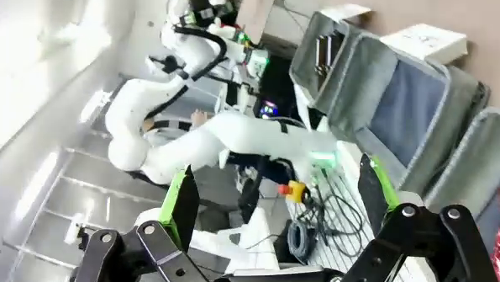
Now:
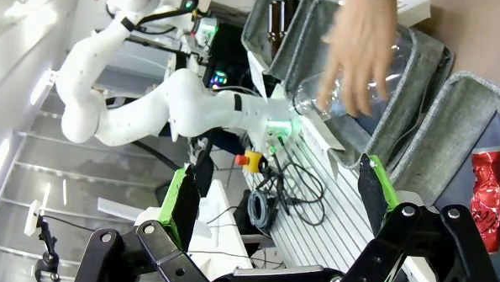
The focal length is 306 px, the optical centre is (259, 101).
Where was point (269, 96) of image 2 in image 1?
[314, 128]
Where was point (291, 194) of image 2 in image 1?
[331, 225]
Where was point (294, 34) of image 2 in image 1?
[338, 69]
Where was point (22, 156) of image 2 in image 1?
[68, 171]
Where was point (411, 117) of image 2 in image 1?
[445, 153]
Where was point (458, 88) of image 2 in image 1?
[487, 125]
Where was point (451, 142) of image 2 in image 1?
[480, 177]
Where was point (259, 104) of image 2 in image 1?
[304, 135]
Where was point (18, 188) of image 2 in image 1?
[61, 201]
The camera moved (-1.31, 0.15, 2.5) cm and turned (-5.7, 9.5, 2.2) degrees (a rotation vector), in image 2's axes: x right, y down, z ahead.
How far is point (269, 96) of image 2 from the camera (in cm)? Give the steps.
Match in image 1: (314, 128)
Lens distortion: small
Corrected for the turn = (314, 128) rotated by (5.7, -9.5, -2.2) degrees = (263, 96)
Shift in x = 263 - 269 = -6 px, too small to triangulate
Depth by eye ≈ 89.6 cm
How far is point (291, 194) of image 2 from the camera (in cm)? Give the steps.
Match in image 1: (331, 225)
Lens distortion: too large to triangulate
Depth by eye ≈ 86.0 cm
